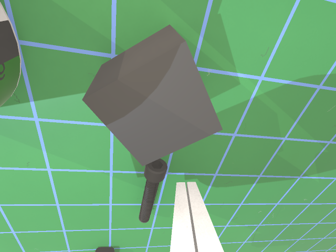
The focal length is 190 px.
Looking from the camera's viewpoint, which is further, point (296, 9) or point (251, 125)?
point (251, 125)

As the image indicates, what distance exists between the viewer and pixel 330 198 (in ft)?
0.53

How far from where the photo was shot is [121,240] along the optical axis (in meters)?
0.16

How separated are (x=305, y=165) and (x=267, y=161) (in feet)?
0.10

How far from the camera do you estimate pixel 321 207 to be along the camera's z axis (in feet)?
0.56

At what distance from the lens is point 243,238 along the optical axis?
188 mm

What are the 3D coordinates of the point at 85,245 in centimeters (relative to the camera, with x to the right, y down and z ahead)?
(-7.0, 10.1, 15.8)

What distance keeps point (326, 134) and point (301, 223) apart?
0.12 meters

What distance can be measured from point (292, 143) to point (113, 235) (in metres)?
0.15

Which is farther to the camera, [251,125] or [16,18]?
[251,125]

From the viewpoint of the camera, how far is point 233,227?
172 mm

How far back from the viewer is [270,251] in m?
0.22

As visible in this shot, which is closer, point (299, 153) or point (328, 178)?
point (299, 153)

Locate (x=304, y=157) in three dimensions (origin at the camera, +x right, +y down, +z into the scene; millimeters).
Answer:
(92, 21, 126)

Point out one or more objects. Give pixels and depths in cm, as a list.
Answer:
- bolt [152, 187]: 10.9 cm
- block [153, 97]: 5.3 cm

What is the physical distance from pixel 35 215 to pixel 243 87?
15.5 cm

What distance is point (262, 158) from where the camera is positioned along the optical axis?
0.12 metres

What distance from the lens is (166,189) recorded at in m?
0.13
